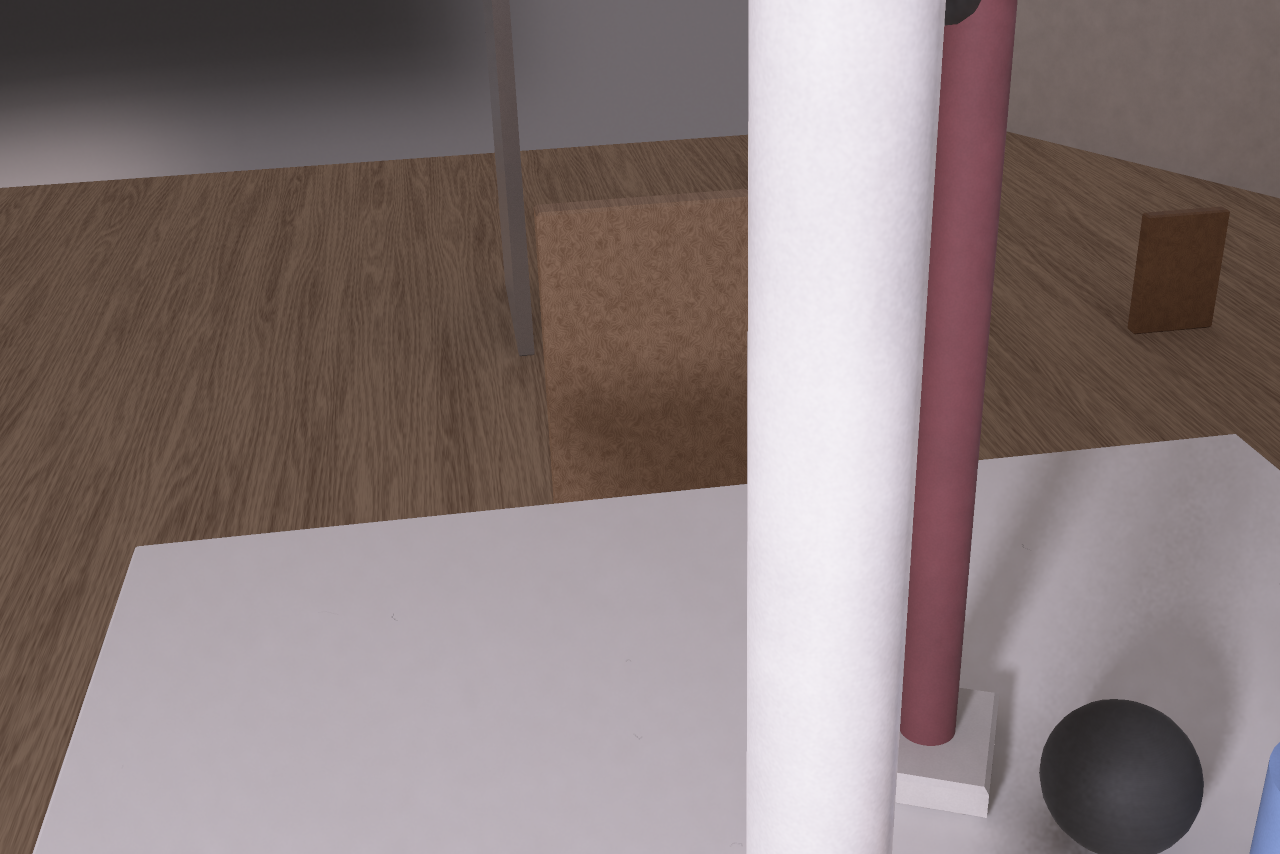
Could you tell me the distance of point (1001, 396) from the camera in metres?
2.848

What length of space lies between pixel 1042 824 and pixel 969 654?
0.110m

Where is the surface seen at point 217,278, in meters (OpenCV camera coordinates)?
(-1.106, -0.389, 3.644)

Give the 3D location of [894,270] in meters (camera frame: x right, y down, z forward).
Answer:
(0.033, -0.020, 0.179)

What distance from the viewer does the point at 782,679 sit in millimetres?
209

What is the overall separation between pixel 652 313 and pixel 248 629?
117.1cm

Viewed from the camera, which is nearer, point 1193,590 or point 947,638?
point 947,638

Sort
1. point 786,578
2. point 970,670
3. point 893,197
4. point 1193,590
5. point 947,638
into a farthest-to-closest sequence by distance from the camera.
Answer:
point 1193,590 > point 970,670 > point 947,638 > point 786,578 > point 893,197

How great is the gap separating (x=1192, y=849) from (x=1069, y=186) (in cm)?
387.1

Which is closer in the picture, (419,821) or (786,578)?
(786,578)

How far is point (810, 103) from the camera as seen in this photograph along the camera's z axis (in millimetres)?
170

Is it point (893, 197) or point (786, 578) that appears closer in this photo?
point (893, 197)

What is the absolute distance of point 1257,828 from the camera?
472mm

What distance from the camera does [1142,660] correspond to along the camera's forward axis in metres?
0.620

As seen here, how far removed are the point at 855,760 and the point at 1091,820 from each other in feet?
1.033

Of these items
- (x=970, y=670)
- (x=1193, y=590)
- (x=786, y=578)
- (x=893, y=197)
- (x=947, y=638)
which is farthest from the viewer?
(x=1193, y=590)

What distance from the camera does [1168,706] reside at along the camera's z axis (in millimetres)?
590

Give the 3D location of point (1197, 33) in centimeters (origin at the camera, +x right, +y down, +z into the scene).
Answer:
(161.6, -114.1, 403.4)

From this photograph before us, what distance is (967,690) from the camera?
58.0 cm

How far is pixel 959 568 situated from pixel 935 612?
20 millimetres

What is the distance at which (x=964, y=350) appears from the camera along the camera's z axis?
0.474 meters

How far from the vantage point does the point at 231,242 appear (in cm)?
391.0

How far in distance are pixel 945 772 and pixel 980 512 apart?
9.17 inches
